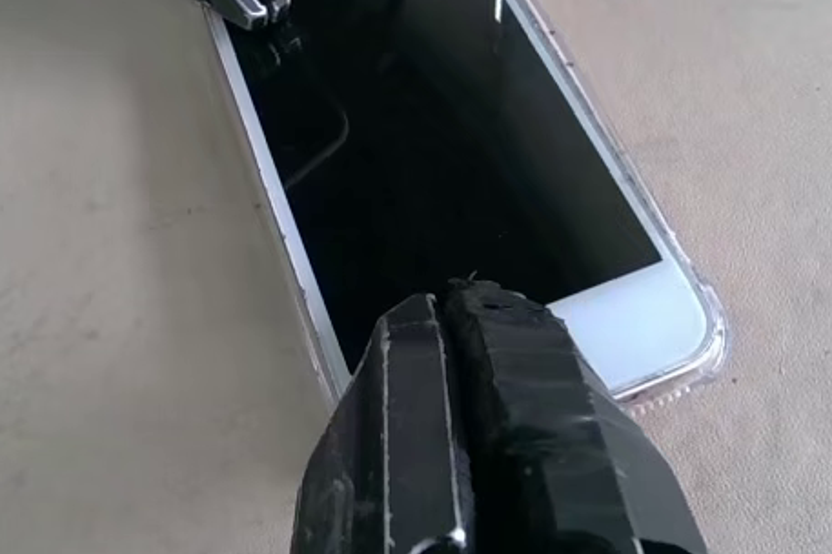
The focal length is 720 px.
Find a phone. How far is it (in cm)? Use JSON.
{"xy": [432, 148], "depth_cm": 11.8}
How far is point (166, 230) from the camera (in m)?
0.12
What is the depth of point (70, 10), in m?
0.14
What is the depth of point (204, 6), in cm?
13.3
